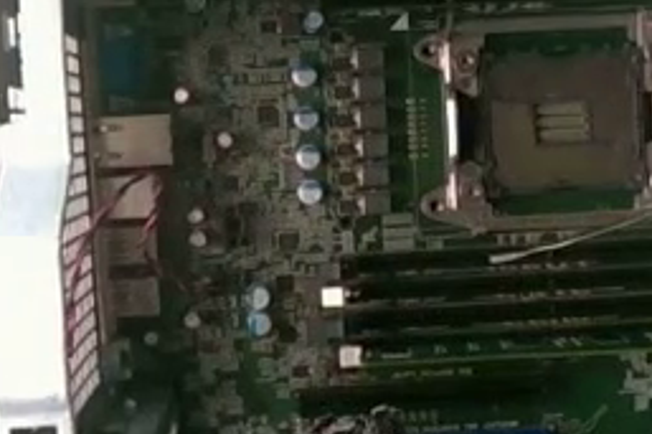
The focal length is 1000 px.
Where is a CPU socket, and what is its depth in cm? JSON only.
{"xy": [556, 110], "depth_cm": 35.9}
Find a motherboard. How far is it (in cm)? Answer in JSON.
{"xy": [516, 191], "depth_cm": 35.9}
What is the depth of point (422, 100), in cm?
35.9
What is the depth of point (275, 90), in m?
0.357
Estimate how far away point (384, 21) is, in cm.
35.8
